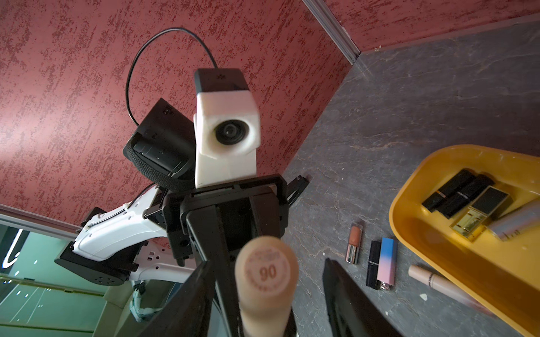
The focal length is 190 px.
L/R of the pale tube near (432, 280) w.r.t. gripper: Right.
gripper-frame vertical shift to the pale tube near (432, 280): Down by 17 cm.
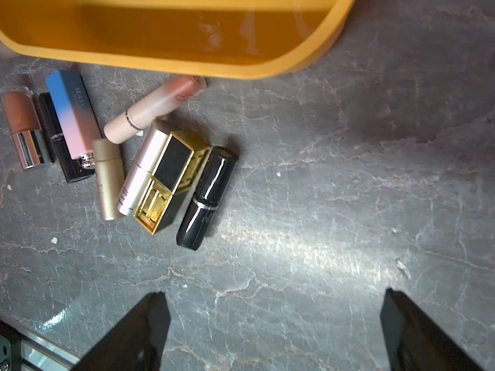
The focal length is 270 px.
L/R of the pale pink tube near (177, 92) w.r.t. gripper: Left.
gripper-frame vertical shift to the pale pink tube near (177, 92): Up by 4 cm.
